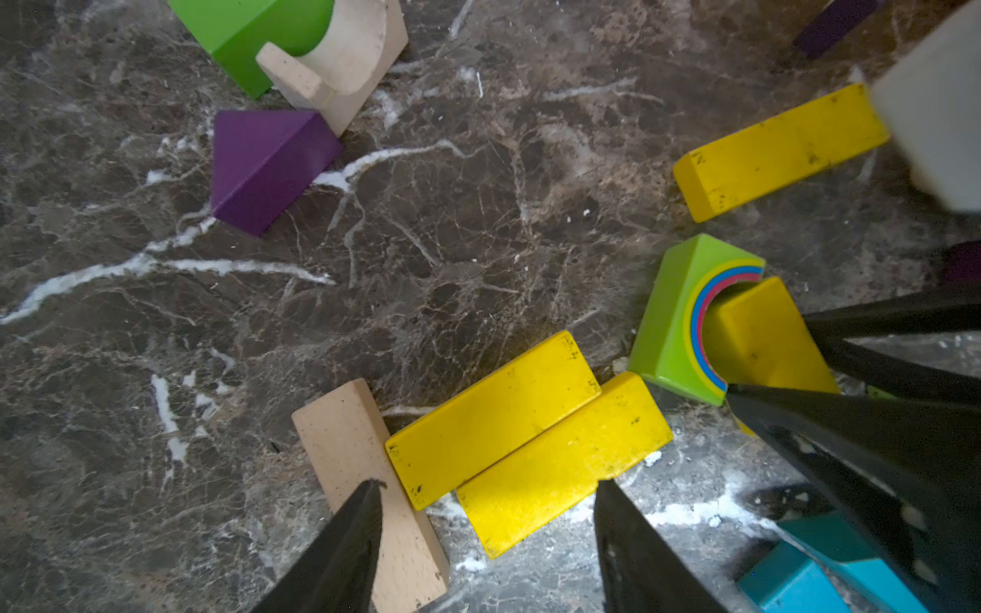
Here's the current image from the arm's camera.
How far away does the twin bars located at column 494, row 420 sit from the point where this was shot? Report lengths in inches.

5.7 in

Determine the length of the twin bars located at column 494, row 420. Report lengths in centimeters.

8.9 cm

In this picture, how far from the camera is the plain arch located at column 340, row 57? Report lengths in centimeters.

16.1 cm

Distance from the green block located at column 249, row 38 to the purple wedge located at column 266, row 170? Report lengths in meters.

0.056 m

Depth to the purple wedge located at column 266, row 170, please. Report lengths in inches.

5.5 in

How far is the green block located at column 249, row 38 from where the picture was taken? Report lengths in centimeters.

14.6 cm

